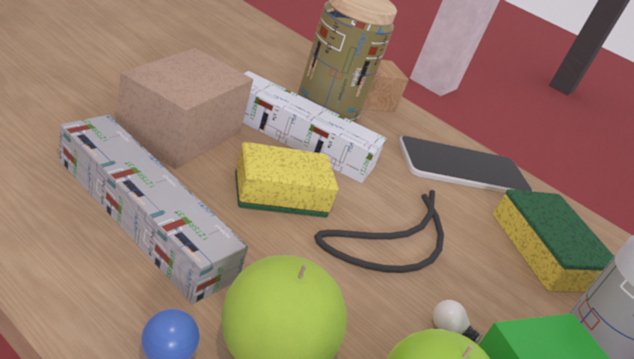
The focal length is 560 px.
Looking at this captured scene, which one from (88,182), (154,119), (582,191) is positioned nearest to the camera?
(88,182)

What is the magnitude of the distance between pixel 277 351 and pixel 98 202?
8.48 inches

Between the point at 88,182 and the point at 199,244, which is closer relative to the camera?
the point at 199,244

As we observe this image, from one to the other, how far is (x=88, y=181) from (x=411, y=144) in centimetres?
37.5

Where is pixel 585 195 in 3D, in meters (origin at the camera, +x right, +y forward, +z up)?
(1.072, 2.249, -0.064)

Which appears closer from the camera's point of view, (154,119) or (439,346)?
(439,346)

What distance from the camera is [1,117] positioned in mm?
509

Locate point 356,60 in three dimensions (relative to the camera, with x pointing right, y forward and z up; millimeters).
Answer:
(43, 613, 129)

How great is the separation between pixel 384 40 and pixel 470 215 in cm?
21.0

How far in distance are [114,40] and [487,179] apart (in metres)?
0.48

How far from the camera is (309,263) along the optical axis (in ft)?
1.20

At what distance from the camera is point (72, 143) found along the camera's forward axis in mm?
459

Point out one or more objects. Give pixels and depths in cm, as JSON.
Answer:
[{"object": "box", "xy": [312, 129], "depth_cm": 58.9}, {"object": "bulb", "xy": [454, 319], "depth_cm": 43.7}, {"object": "phone", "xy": [461, 165], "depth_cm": 67.3}]

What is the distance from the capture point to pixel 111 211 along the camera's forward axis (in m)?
0.45

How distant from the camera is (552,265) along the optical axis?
0.53 m

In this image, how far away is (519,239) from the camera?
575 millimetres

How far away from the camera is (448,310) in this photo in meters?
0.44

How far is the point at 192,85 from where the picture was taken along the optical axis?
20.51 inches
